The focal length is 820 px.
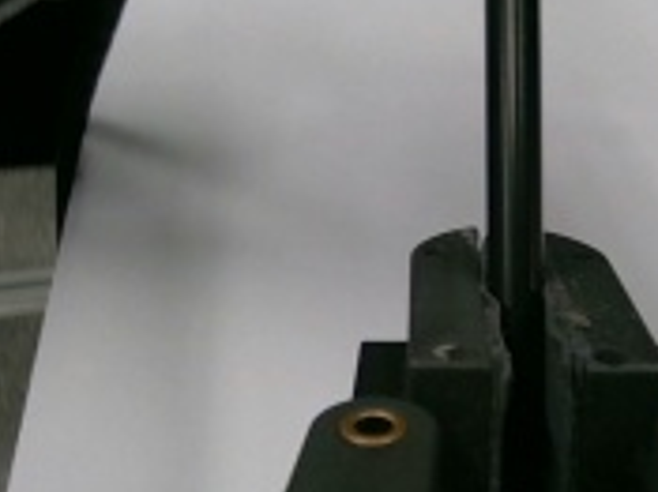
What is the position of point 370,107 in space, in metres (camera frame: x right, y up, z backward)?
(0.018, 0.059, -0.346)

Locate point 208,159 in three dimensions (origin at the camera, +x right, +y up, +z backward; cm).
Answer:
(-4.5, 3.4, -32.4)

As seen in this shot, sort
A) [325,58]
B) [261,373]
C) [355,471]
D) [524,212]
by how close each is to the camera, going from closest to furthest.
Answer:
[355,471] < [524,212] < [261,373] < [325,58]

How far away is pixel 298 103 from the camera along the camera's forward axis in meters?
0.352

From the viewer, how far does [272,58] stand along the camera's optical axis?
15.24 inches

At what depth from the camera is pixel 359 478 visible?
0.064m

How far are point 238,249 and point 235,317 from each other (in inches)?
1.30

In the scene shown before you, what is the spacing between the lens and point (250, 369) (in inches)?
9.31

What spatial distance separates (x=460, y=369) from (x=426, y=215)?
0.212 m

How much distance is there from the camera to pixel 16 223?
1.328 meters

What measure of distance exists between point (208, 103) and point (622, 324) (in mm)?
299

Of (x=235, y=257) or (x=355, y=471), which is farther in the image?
(x=235, y=257)

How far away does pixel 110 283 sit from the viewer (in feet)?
0.891

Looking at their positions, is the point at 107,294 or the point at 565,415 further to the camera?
the point at 107,294

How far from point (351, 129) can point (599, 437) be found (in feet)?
0.884

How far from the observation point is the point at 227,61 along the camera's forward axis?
15.28 inches

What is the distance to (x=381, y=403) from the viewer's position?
0.073m

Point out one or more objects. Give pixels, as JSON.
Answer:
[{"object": "thin black stick", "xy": [513, 69]}]
